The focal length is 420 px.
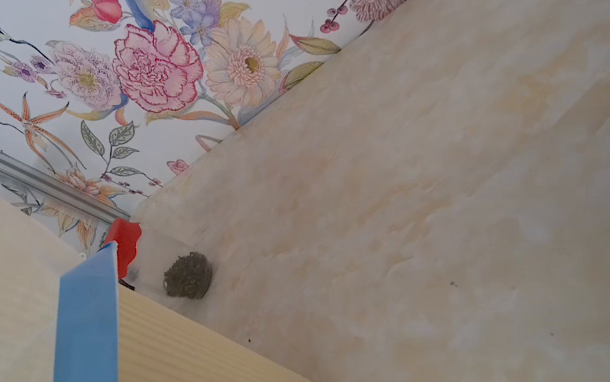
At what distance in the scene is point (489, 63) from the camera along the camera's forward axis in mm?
376

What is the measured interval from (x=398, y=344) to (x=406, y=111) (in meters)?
0.201

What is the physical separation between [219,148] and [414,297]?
459 millimetres

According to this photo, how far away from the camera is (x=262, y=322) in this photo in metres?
0.426

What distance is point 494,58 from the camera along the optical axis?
37.6 centimetres

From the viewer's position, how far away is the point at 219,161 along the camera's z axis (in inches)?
26.51

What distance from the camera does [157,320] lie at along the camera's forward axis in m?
0.235

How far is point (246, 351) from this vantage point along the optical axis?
0.958 ft

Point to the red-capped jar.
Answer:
(123,241)

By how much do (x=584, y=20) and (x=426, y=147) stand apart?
4.61 inches

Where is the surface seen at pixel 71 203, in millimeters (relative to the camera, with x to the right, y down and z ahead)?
(-531, 22, 865)

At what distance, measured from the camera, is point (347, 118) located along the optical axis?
47.9cm

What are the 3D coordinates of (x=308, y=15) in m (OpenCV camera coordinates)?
(-0.003, -0.182, 0.511)

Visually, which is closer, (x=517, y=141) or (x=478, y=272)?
(x=478, y=272)

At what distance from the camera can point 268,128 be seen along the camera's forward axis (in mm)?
603

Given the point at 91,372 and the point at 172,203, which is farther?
the point at 172,203

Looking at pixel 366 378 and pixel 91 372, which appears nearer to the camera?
pixel 91 372

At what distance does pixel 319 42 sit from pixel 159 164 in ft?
1.259
